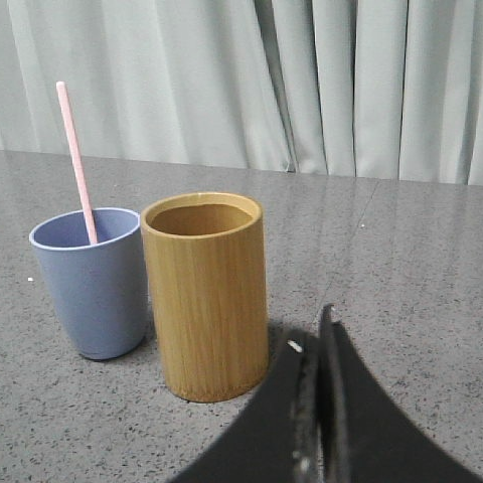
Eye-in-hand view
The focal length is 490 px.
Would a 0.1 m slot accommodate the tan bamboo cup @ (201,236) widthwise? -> Yep.
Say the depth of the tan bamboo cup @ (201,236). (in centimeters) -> 30.6
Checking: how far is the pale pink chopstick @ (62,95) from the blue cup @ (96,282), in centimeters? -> 16.1
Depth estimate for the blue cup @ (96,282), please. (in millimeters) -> 360
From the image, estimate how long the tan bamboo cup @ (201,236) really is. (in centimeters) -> 15.1
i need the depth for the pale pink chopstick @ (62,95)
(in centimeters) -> 40.6
